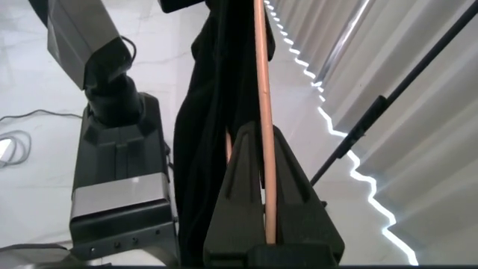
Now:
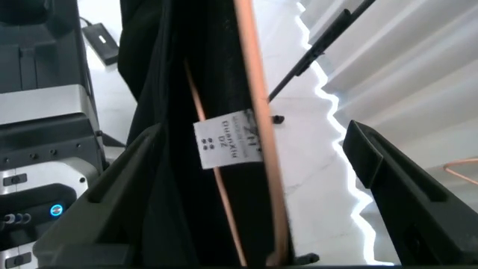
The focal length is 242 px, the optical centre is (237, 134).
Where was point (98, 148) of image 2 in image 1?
[175, 235]
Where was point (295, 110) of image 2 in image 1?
[333, 194]
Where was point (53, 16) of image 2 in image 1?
[143, 118]
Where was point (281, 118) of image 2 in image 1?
[324, 203]
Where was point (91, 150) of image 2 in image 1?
[169, 237]
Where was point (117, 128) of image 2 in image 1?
hidden
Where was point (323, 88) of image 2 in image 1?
[357, 170]
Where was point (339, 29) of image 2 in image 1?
[373, 114]
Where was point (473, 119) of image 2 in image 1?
out of view
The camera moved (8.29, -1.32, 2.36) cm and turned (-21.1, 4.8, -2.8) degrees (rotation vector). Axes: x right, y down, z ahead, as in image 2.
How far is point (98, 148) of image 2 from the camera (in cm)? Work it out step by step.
Same point in image 1: (175, 235)
Lens distortion: small
Without the rotation = (175, 235) rotated by (21.1, -4.8, 2.8) degrees = (156, 138)
Disparity in x = 156 - 98 = 58 px
Pixels from centre = 156 - 237 = -81 px
Depth = (focal length · move right - pixels from centre · move ahead) / disparity = (242 · 8.29 - (-81) · 2.36) / 58 = (2006.18 - (-191.16)) / 58 = 2197.34 / 58 = 37.9 cm
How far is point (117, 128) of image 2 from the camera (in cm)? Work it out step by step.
Same point in image 1: hidden, so can't triangulate
Depth by eye ≈ 103.3 cm
